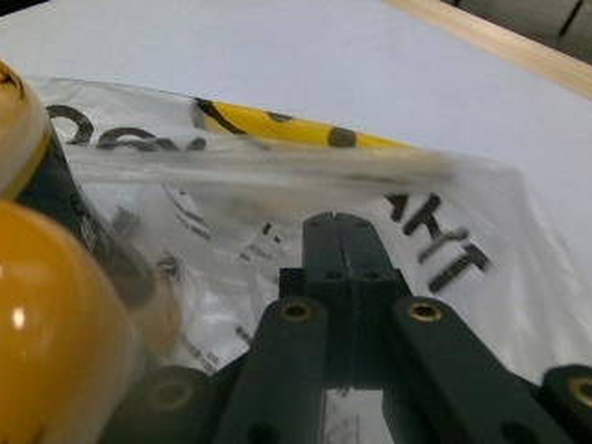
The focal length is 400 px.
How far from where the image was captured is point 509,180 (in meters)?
0.223

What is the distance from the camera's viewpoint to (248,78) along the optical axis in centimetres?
29.7

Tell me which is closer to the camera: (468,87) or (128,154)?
(128,154)

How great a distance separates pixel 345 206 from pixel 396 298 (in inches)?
5.61

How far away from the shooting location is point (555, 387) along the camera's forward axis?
0.179 feet

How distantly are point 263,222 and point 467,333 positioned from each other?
0.154 meters

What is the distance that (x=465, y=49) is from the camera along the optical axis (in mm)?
302

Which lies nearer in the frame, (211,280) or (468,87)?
(211,280)

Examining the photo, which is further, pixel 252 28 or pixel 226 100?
pixel 252 28

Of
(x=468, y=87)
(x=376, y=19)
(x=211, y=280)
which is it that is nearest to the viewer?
(x=211, y=280)

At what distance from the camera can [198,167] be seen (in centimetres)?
22.0

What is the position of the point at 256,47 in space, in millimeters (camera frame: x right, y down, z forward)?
(-32, -140, 321)

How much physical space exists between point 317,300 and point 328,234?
0.029 metres

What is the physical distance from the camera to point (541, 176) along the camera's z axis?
0.224 metres

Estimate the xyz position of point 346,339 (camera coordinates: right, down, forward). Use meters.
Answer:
(0.010, 0.023, 0.078)

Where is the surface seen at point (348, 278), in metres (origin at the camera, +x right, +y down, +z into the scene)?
(0.010, 0.011, 0.080)

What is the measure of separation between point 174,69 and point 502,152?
24.3 centimetres

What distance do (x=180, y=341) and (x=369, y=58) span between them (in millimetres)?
241

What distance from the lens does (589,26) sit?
1445 millimetres

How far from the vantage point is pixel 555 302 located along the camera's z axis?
0.180 metres

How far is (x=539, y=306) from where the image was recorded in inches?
7.06

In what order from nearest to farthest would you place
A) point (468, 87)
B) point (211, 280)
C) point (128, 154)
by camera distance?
point (211, 280), point (128, 154), point (468, 87)

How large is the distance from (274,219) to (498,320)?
116 millimetres
